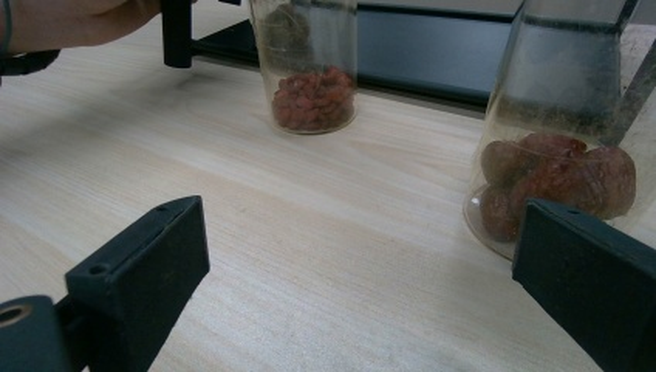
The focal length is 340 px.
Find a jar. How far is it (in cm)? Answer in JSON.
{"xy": [307, 30], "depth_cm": 19.4}
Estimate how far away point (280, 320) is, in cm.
13.4
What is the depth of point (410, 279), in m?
0.145
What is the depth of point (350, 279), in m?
0.146
